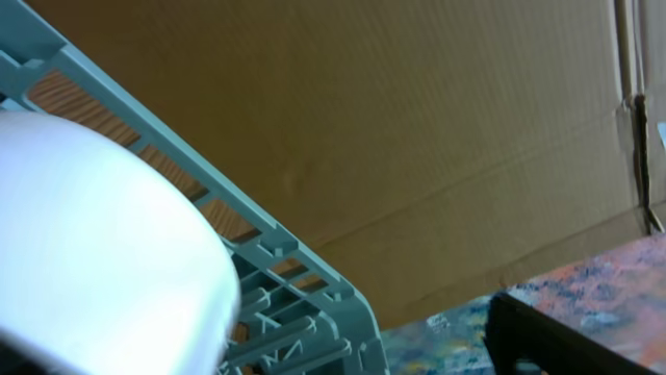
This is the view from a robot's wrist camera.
- point <600, 284> depth from viewpoint: 50.9 cm
- point <332, 146> / point <639, 229> distance: 42.2 cm
- deeper object, point <430, 27> vs point <526, 256>: point <526, 256>
- point <544, 17> depth value: 29.9 cm
- point <332, 146> distance to camera: 36.4 cm
- point <334, 47> depth value: 31.0 cm
- estimated depth of point <639, 229>: 43.9 cm
